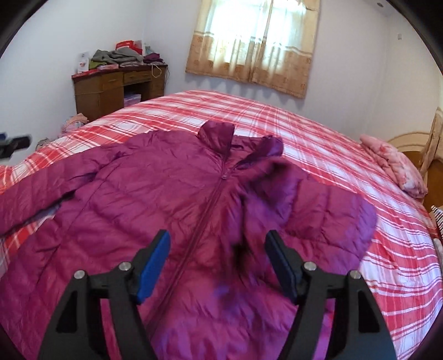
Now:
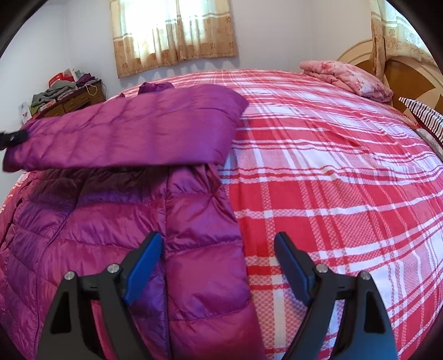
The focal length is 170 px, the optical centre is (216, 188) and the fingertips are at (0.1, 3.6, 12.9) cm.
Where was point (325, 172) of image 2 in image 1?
[372, 286]
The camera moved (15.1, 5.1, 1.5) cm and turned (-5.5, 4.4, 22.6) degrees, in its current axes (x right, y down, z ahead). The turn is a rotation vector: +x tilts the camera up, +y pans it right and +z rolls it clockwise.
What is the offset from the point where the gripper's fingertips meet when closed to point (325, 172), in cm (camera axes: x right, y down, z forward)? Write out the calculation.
In image 1: (372, 286)
Lens distortion: too large to triangulate
Depth ≈ 16.2 cm
Right of the camera ≈ 12.3 cm
Down from the camera ≈ -1.8 cm
From the fingertips = (right, down, depth) - fingertips = (12.3, -1.8, 16.2) - (0.1, 3.6, 12.9) = (12.2, -5.4, 3.3) cm
Between the fingers? no
